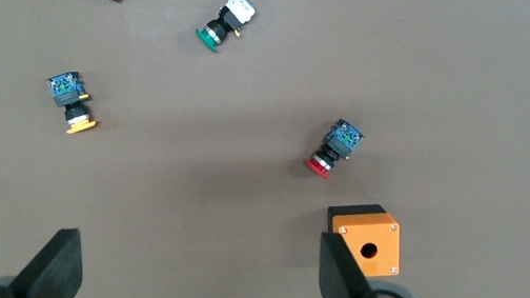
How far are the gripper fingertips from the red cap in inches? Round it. 16
